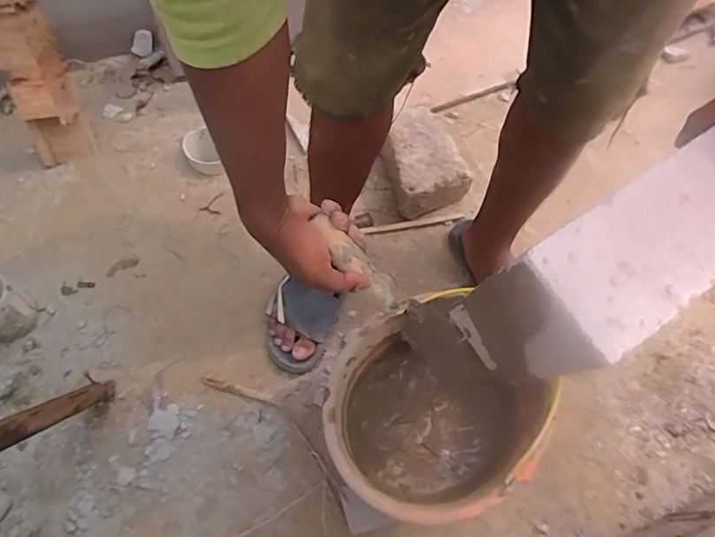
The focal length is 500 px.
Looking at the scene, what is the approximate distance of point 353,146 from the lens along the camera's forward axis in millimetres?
758

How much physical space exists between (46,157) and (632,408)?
1307 millimetres

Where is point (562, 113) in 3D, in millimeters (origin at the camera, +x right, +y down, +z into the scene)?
(258, -195, 631)

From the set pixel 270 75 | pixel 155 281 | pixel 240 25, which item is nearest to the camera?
pixel 240 25

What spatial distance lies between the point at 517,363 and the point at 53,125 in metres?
1.07

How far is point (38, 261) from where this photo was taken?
3.236 ft

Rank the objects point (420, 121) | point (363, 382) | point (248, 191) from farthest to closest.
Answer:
1. point (420, 121)
2. point (363, 382)
3. point (248, 191)

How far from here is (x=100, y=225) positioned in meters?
1.05

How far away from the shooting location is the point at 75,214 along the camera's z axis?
1.06 m

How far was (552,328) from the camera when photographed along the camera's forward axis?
1.291 ft

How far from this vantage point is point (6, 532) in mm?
747

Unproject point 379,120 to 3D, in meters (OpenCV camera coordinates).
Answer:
(0.033, -0.218, 0.740)

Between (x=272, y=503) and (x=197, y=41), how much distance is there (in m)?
0.68

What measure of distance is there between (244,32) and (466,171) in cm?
72.1

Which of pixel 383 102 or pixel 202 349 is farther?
pixel 202 349

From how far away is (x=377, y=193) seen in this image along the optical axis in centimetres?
112.6

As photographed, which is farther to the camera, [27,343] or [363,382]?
[27,343]

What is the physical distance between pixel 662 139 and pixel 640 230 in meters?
1.26

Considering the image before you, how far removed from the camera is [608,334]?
360 mm

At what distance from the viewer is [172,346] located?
917mm

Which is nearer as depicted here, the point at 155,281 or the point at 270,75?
the point at 270,75

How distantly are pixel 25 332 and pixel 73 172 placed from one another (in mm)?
395

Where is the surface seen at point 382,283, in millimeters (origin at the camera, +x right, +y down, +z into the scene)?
(28, 17, 572)
